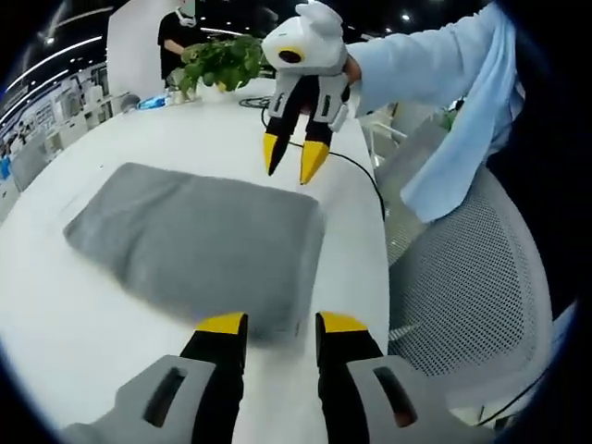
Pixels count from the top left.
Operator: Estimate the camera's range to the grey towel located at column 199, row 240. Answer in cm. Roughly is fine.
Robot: 20 cm.
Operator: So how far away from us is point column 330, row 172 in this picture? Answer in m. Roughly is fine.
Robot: 0.34 m.
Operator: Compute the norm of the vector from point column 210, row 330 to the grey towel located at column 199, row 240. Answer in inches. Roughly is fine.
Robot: 5 in.
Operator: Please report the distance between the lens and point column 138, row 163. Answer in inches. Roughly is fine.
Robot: 12 in.
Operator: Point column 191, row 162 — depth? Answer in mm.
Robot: 309 mm.
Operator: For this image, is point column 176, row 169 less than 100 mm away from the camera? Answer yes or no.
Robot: No.
